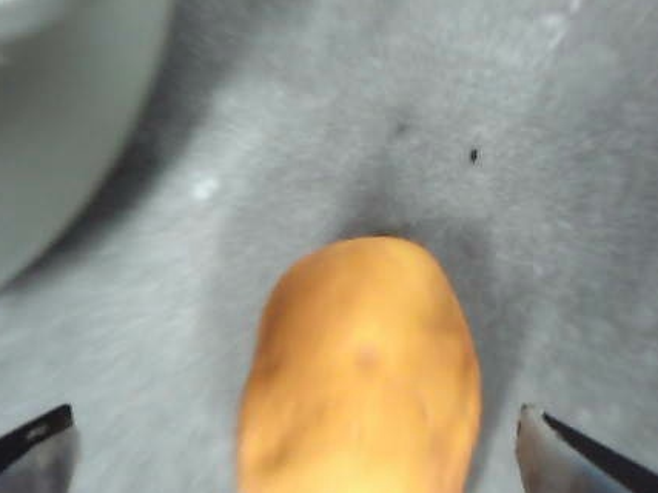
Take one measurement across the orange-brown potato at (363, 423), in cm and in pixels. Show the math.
Physical span ≈ 5.5 cm
Endpoints: (244, 394), (472, 450)
Apparent span = √((472 − 244)² + (450 − 394)²) = 235 px
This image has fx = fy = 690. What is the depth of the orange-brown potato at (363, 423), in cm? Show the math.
Depth = focal length × physical span / apparent span = 690 × 5.5 / 235 = 16.1 cm
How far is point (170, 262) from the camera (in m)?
0.230
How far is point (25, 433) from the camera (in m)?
0.113
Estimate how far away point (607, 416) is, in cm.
20.6
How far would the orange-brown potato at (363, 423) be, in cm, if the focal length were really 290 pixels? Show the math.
Depth = focal length × physical span / apparent span = 290 × 5.5 / 235 = 6.8 cm
